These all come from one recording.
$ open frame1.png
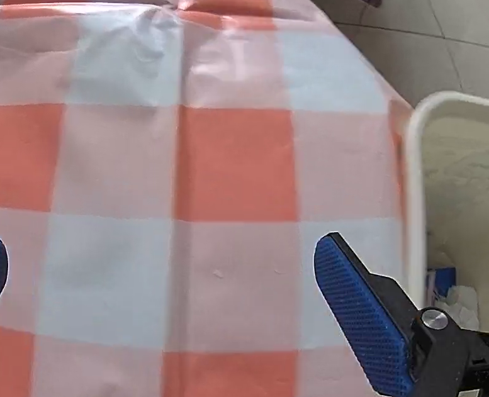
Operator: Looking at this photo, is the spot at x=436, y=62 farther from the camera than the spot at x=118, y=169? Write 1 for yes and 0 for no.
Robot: 1
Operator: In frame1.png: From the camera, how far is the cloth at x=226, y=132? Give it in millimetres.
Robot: 180
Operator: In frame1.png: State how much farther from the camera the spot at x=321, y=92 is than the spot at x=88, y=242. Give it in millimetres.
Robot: 38
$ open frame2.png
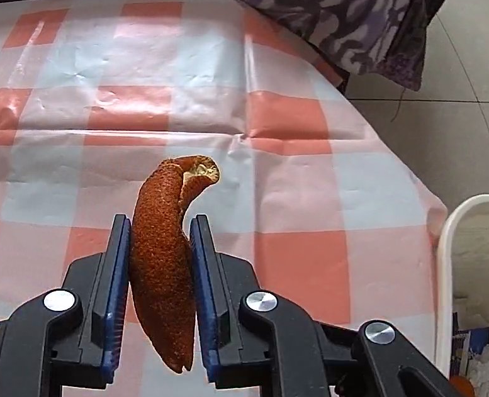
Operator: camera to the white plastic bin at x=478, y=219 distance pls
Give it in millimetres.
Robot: 245
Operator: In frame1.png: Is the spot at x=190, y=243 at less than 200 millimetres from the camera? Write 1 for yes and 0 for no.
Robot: 1
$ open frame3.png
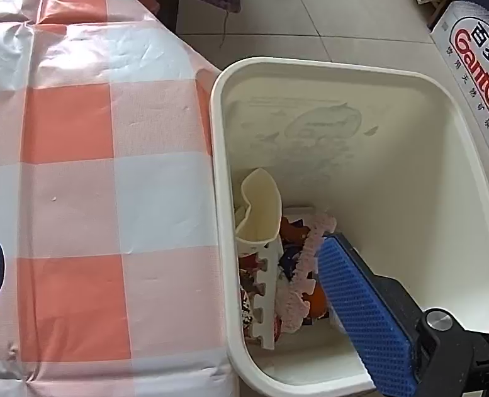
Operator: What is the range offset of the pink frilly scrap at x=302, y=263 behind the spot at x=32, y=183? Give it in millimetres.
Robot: 232
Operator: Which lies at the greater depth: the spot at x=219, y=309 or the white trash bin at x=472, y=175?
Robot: white trash bin at x=472, y=175
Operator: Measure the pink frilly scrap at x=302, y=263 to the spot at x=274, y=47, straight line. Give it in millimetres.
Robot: 392
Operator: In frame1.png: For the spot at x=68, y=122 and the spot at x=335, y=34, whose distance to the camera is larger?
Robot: spot at x=335, y=34
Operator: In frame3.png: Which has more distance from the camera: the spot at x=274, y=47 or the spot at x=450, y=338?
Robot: spot at x=274, y=47
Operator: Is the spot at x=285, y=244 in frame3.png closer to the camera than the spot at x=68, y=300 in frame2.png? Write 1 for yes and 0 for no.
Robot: 0
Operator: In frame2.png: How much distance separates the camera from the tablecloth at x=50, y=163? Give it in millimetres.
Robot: 238
